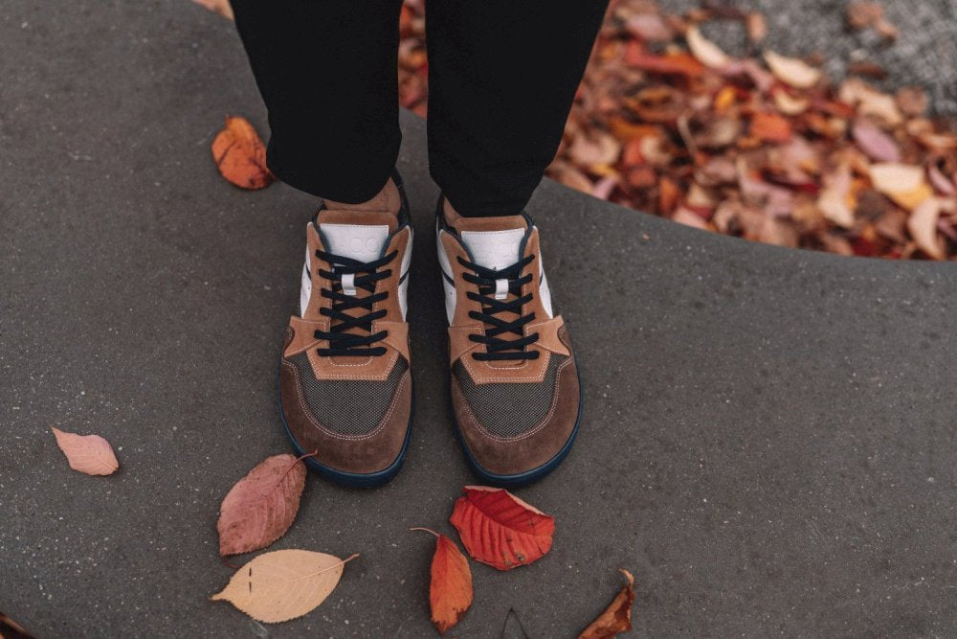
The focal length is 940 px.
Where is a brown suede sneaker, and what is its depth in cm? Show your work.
Position in the image: (351, 344)
Opposite edges: (343, 482), (394, 177)
Size in pixels = √((394 - 343)² + (482 - 177)²) = 309 px
True size ≈ 24.3 cm
Distance = focal length × true size / size in pixels = 940 × 24.3 / 309 = 73.9 cm
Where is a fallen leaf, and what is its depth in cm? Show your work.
Position in the image: (282, 584)
Opposite edges: (211, 600), (357, 556)
Size in pixels = √((357 - 211)² + (600 - 556)²) = 152 px
True size ≈ 11.5 cm
Distance = focal length × true size / size in pixels = 940 × 11.5 / 152 = 71.1 cm
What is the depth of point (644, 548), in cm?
74.8
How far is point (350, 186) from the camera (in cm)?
67.2
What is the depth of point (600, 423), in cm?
79.4
